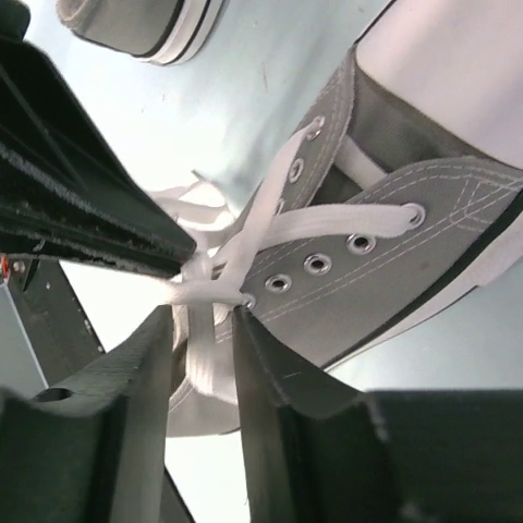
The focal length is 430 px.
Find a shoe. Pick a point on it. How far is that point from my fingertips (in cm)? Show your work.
Where the fingertips would meet: at (201, 312), depth ≈ 14.9 cm
Shoe: at (158, 32), depth ≈ 23.2 cm
Ahead = object depth − fingertip depth = 23.2 − 14.9 = 8.3 cm
Right of the fingertips ≈ -2.4 cm
Down from the fingertips ≈ -14.4 cm
Straight-line distance = √(ahead² + right² + down²) = √(8.3² + (-2.4)² + (-14.4)²) = 16.8 cm
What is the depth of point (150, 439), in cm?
8.9
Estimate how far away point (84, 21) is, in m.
0.21
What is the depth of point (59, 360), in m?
0.43
